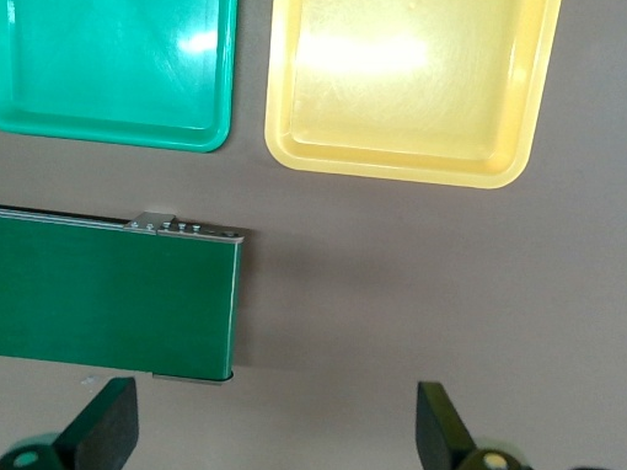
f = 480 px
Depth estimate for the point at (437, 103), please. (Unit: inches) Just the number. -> 19.0
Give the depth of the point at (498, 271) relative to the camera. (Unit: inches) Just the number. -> 21.1
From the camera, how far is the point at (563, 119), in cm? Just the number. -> 48.7
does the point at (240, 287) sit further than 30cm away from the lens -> yes
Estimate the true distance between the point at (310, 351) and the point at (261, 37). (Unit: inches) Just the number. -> 13.9
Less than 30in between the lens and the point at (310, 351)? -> yes
